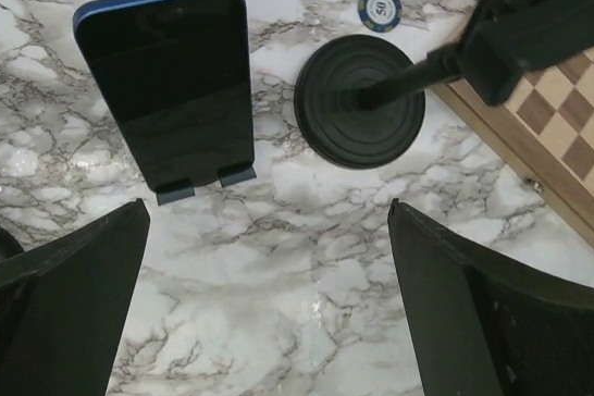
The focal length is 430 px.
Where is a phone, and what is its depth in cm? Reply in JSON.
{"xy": [165, 50], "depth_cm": 18.7}
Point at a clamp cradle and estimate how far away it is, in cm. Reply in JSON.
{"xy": [359, 89], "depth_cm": 34.3}
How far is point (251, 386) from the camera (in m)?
0.337
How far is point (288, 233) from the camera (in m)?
0.347
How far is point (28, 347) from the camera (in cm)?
8.1
